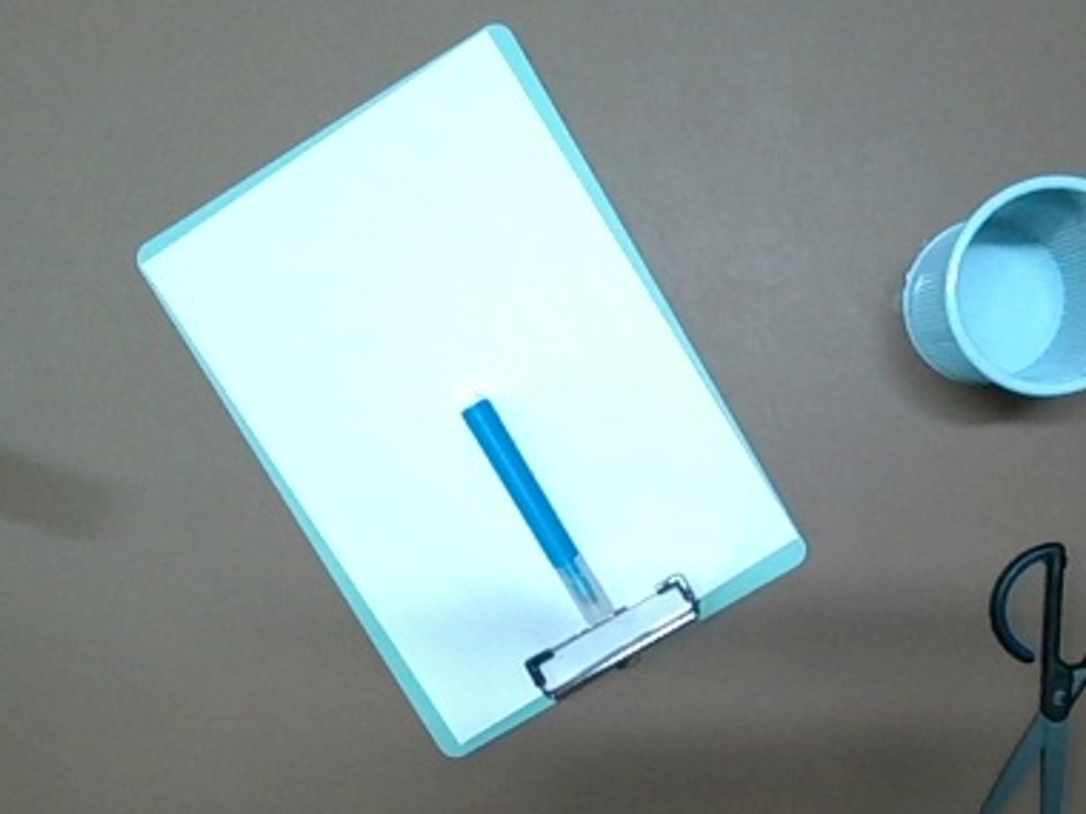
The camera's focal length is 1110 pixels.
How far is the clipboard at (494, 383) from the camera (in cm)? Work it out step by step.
Real span ≈ 22.0 cm
Endpoints: (289, 504), (656, 288)
Span in pixels = √((656 − 289)² + (504 − 288)²) = 426 px
Depth = focal length × real span ÷ span in pixels = 1110 × 22.0 ÷ 426 = 57.3 cm
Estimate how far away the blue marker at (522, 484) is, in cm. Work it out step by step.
Real span ≈ 12.5 cm
Endpoints: (475, 406), (601, 617)
Span in pixels = √((601 − 475)² + (617 − 406)²) = 246 px
Depth = focal length × real span ÷ span in pixels = 1110 × 12.5 ÷ 246 = 56.4 cm
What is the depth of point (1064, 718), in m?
0.576
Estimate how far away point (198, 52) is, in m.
0.547
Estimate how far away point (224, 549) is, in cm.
58.2
